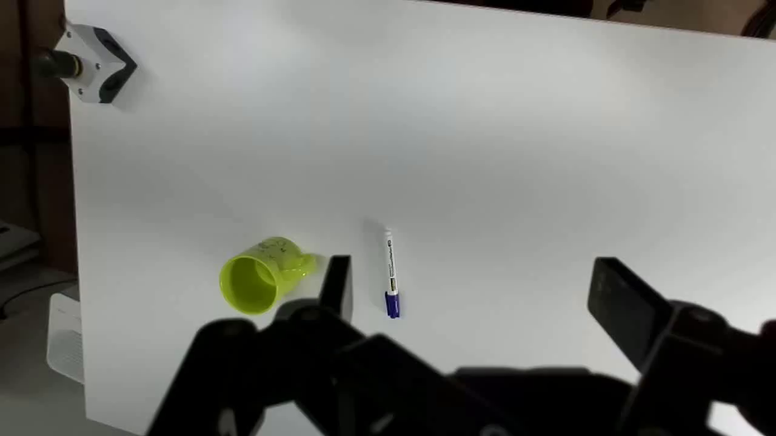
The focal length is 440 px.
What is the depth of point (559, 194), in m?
0.570
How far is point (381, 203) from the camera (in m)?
0.625
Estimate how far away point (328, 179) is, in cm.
63.2
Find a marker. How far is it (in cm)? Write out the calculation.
Pixel: (391, 295)
Endpoints: (386, 229), (393, 317)
Size in pixels = sqrt((393 - 386)^2 + (317 - 229)^2) = 88 px
Real size: about 13.4 cm
Distance from the camera = focal length * real size / size in pixels = 440 * 13.4 / 88 = 67.0 cm
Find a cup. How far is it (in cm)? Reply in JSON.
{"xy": [265, 285], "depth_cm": 66.8}
